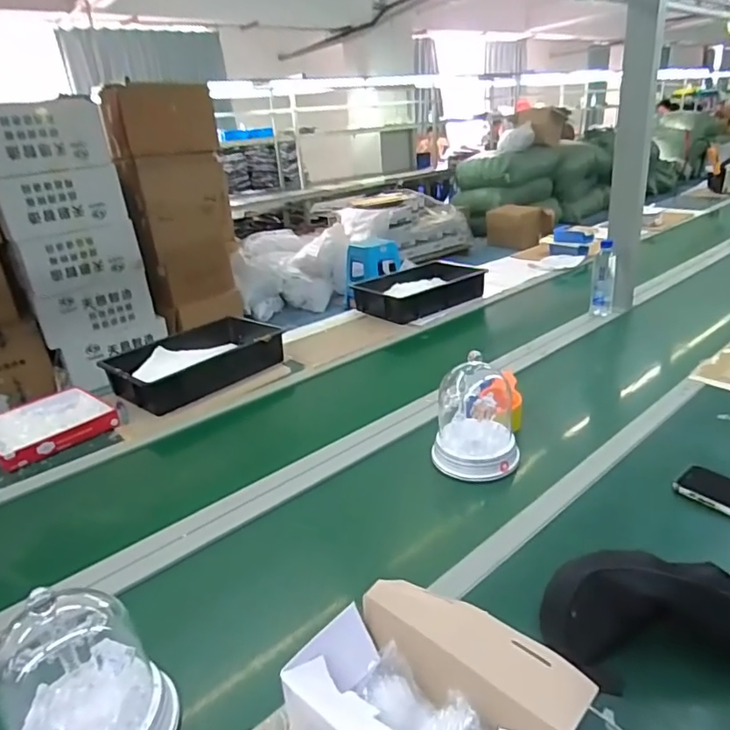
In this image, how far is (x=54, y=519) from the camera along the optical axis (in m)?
0.99

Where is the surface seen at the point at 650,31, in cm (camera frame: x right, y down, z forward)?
(69.5, -81.2, 129.4)

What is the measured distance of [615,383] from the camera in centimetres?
162.5

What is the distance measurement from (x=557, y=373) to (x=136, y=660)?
124.9 cm

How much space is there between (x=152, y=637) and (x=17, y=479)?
520 mm

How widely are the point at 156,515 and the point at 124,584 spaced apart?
503mm

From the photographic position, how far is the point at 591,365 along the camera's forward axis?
155.8 centimetres

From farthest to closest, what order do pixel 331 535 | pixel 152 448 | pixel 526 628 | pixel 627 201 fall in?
pixel 627 201
pixel 152 448
pixel 331 535
pixel 526 628

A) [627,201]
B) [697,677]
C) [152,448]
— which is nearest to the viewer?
[697,677]

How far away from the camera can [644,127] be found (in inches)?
53.87

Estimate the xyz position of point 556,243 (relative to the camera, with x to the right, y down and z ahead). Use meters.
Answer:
(0.801, -0.508, 2.232)

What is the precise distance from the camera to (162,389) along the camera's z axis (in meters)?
1.24

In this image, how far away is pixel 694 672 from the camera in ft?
1.83

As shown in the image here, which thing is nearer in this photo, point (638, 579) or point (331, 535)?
point (638, 579)

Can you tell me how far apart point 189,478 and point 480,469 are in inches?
29.27

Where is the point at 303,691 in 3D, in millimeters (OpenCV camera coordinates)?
(-57, 305, 496)

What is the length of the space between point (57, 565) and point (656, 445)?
1.12 metres

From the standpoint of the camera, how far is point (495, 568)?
28.64 inches

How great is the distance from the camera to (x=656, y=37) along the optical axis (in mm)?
1294

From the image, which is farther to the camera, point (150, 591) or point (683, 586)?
point (150, 591)

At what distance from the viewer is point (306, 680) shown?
50.7cm

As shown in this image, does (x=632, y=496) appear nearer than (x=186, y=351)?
Yes

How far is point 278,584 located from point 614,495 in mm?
558
